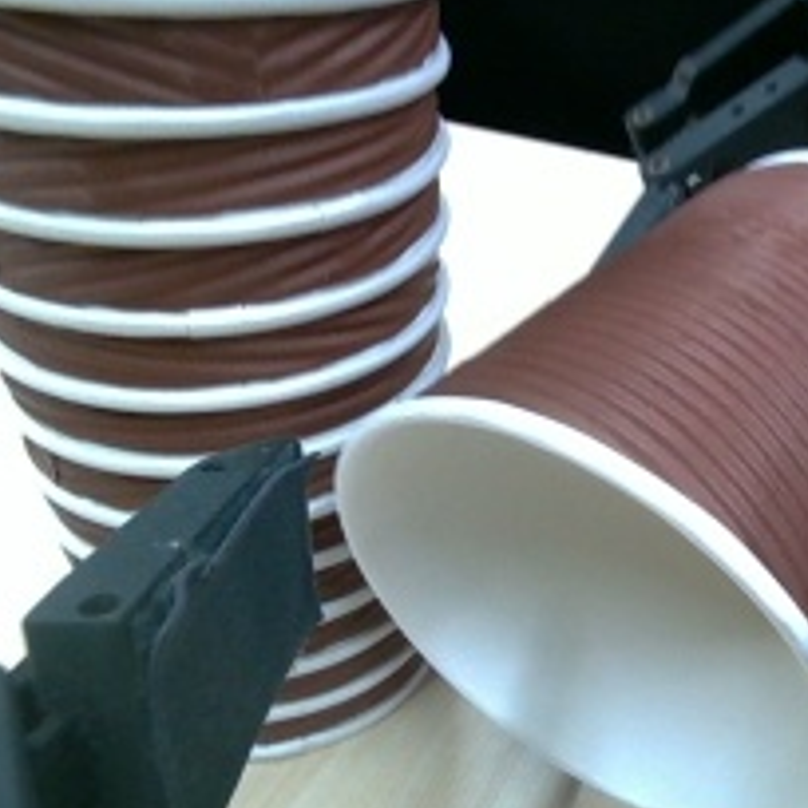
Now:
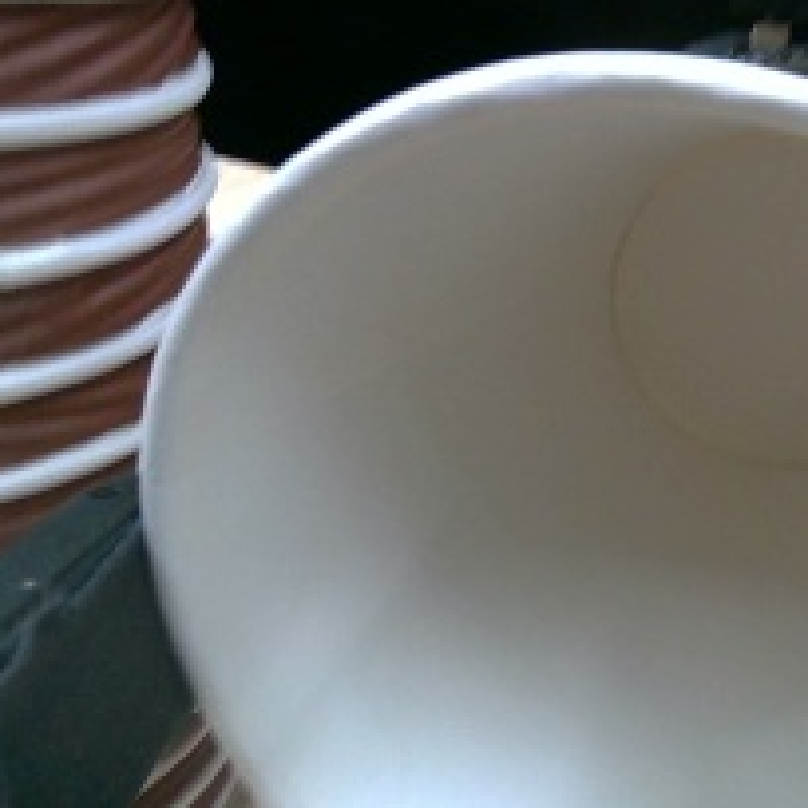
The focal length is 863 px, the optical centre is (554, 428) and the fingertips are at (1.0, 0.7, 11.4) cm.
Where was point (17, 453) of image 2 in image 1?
[315, 359]
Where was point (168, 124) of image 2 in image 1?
[422, 99]
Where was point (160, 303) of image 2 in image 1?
[410, 244]
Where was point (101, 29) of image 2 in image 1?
[389, 26]
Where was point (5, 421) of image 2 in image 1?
[312, 333]
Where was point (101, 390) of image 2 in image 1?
[370, 311]
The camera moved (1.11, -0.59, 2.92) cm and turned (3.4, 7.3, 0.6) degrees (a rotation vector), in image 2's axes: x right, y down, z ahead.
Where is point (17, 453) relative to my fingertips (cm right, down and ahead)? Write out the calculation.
In image 1: (315, 359)
Lens distortion: small
Without the rotation = (315, 359) rotated by (-3.4, -7.3, -0.6) degrees = (192, 412)
Shift in x = 192 - 17 = 175 px
Pixels from centre = 192 - 554 = -362 px
Depth = (focal length · move right - pixels from centre · move ahead) / shift = (863 · 1.11 - (-362) · 2.92) / 175 = (957.93 - (-1057.04)) / 175 = 2014.97 / 175 = 11.5 cm
Right of the camera = (x - centre x) · depth / focal length = (17 - 554) · 11.5 / 863 = -7.2 cm
Down from the camera = (y - centre y) · depth / focal length = (453 - 428) · 11.5 / 863 = 0.3 cm
Offset = (right, down, depth) - fingertips = (-7.2, 0.3, 11.5) - (1.0, 0.7, 11.4) = (-8.2, -0.4, 0.1) cm
If I closed now, would that point be between the fingertips? no
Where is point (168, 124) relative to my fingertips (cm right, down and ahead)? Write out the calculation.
In image 1: (422, 99)
Lens distortion: small
Without the rotation = (422, 99) rotated by (-3.4, -7.3, -0.6) degrees = (307, 150)
Shift in x = 307 - 168 = 139 px
Pixels from centre = 307 - 554 = -247 px
Depth = (focal length · move right - pixels from centre · move ahead) / shift = (863 · 1.11 - (-247) · 2.92) / 139 = (957.93 - (-721.24)) / 139 = 1679.17 / 139 = 12.1 cm
Right of the camera = (x - centre x) · depth / focal length = (168 - 554) · 12.1 / 863 = -5.4 cm
Down from the camera = (y - centre y) · depth / focal length = (124 - 428) · 12.1 / 863 = -4.3 cm
Offset = (right, down, depth) - fingertips = (-5.4, -4.3, 12.1) - (1.0, 0.7, 11.4) = (-6.4, -5.0, 0.7) cm
If I closed now, would that point be between the fingertips? no
